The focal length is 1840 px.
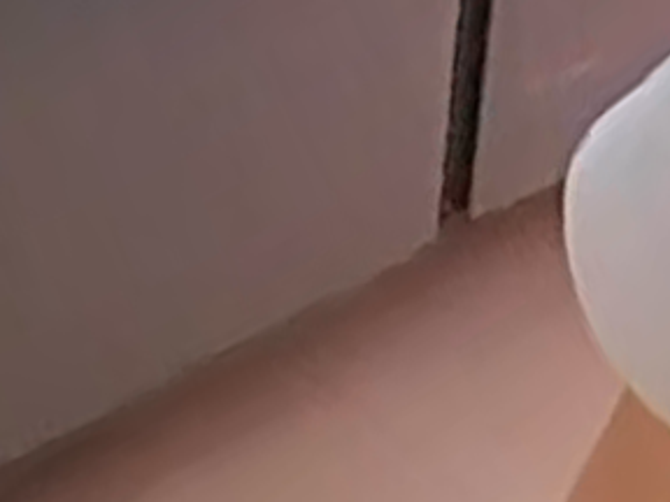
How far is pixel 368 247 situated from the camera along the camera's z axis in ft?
6.140

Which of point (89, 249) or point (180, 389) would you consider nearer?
point (89, 249)

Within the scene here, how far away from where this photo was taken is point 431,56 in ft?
5.949

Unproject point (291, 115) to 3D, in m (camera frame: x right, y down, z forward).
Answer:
(-0.040, -0.125, 1.709)

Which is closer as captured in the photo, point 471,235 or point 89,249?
point 89,249

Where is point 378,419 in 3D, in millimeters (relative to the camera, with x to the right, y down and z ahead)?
(46, 180, 1950)

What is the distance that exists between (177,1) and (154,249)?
0.268 meters

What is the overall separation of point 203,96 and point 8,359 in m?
0.292

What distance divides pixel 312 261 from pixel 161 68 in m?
0.346

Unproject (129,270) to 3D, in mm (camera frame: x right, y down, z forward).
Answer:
(-189, 18, 1689)

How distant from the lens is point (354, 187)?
5.959 ft

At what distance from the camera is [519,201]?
6.473 ft

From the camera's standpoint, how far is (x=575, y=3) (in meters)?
1.927

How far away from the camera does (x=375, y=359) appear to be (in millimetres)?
1934

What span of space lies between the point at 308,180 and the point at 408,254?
7.55 inches

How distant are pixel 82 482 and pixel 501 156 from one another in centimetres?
55.2

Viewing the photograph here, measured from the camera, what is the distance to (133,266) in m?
1.686

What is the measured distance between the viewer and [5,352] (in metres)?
1.635

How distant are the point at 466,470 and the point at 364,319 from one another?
0.760ft

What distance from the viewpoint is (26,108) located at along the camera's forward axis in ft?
4.825
